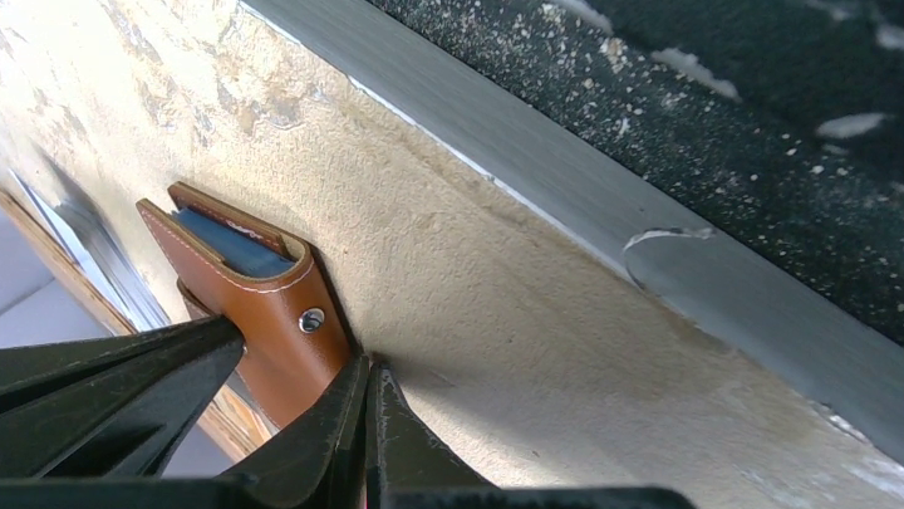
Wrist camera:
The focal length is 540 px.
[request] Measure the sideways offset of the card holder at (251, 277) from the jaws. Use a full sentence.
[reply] Centering the tool tip on the card holder at (251, 277) calls for a sideways translation of 3.0 cm to the left.
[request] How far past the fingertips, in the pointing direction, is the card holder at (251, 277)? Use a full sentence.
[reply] The axial distance from the jaws to the card holder at (251, 277) is 1.2 cm.
